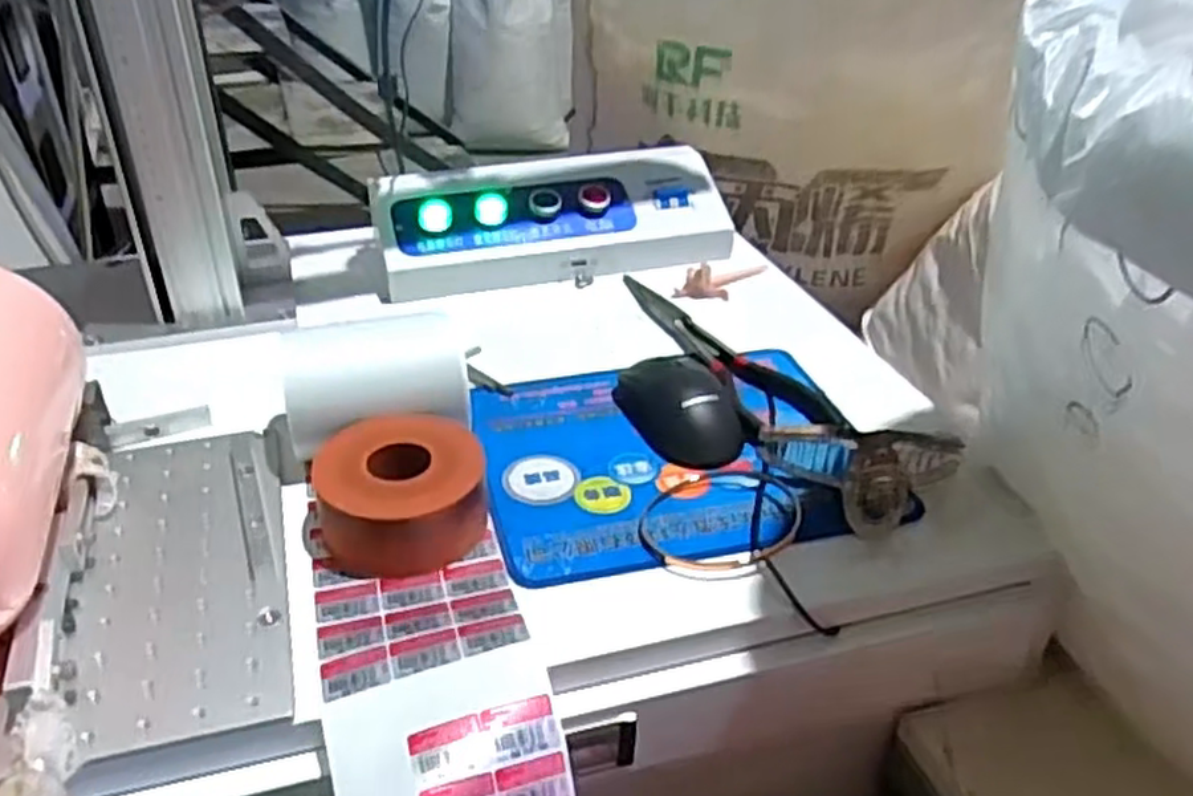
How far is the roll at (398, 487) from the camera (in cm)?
53.6
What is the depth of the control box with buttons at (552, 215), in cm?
85.6
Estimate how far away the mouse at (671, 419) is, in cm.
61.9
